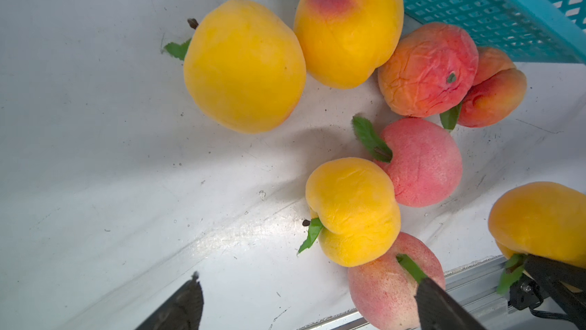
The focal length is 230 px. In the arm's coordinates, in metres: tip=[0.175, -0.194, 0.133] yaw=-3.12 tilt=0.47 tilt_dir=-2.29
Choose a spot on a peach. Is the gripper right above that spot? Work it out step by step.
Peach: at (383, 286)
Where the gripper would land: (258, 200)
Offset right in the picture ≈ 0.083 m
Offset up in the picture ≈ -0.052 m
Picture right, in the arm's axes = (cos(yaw), sin(yaw)) = (cos(-3.12), sin(-3.12)) = (-1.000, -0.022)
Picture up, in the arm's axes = (-sin(yaw), cos(yaw)) = (0.022, -1.000)
Move = offset right × picture right + offset up × picture up = 0.083 × (-1.000, -0.022) + (-0.052) × (0.022, -1.000) = (-0.084, 0.050) m
New position = tip + move = (0.175, -0.194) + (-0.084, 0.050) = (0.091, -0.144) m
Length of the move = √((-0.084)² + 0.050²) = 0.098 m
Lined up (within 0.02 m)? 0.098 ≥ 0.02, so no
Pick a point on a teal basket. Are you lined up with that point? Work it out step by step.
Teal basket: at (537, 3)
Where the gripper would land: (258, 200)
Offset right in the picture ≈ 0.151 m
Offset up in the picture ≈ 0.128 m
Picture right, in the arm's axes = (cos(yaw), sin(yaw)) = (cos(-3.12), sin(-3.12)) = (-1.000, -0.022)
Picture up, in the arm's axes = (-sin(yaw), cos(yaw)) = (0.022, -1.000)
Move = offset right × picture right + offset up × picture up = 0.151 × (-1.000, -0.022) + 0.128 × (0.022, -1.000) = (-0.148, -0.131) m
New position = tip + move = (0.175, -0.194) + (-0.148, -0.131) = (0.027, -0.325) m
Length of the move = √((-0.148)² + (-0.131)²) = 0.198 m
Lined up (within 0.02 m)? 0.198 ≥ 0.02, so no
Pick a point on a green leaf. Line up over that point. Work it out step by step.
Green leaf: at (372, 141)
Where the gripper would land: (258, 200)
Offset right in the picture ≈ 0.102 m
Offset up in the picture ≈ 0.048 m
Picture right, in the arm's axes = (cos(yaw), sin(yaw)) = (cos(-3.12), sin(-3.12)) = (-1.000, -0.022)
Picture up, in the arm's axes = (-sin(yaw), cos(yaw)) = (0.022, -1.000)
Move = offset right × picture right + offset up × picture up = 0.102 × (-1.000, -0.022) + 0.048 × (0.022, -1.000) = (-0.101, -0.050) m
New position = tip + move = (0.175, -0.194) + (-0.101, -0.050) = (0.074, -0.244) m
Length of the move = √((-0.101)² + (-0.050)²) = 0.113 m
Lined up before the move (within 0.02 m)? 0.113 ≥ 0.02, so no
